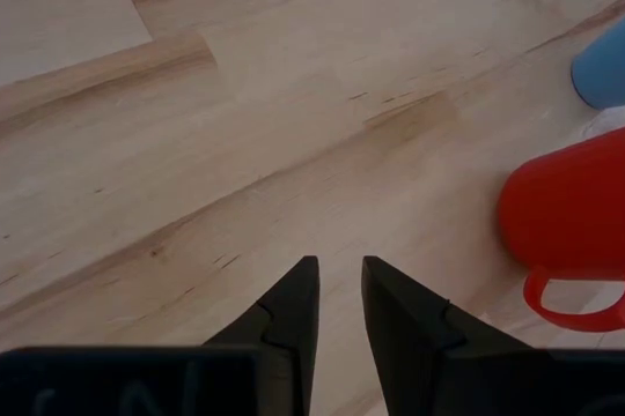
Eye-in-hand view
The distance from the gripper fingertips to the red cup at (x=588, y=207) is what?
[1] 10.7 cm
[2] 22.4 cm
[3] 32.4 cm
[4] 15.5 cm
4
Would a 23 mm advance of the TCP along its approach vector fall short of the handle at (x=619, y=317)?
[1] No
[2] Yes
2
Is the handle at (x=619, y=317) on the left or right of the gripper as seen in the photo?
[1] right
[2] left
1
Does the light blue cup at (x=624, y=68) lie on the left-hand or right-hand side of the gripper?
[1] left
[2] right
2
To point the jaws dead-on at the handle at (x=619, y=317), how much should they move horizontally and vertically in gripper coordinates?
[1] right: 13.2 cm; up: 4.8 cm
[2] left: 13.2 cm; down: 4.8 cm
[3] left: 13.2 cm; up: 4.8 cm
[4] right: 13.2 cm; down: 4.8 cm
4
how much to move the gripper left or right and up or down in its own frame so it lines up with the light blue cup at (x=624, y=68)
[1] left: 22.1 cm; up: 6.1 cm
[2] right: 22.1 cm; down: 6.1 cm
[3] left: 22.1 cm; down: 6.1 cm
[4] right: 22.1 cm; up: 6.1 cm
4
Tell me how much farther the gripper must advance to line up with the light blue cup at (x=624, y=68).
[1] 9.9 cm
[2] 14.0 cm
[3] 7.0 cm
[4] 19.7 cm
4
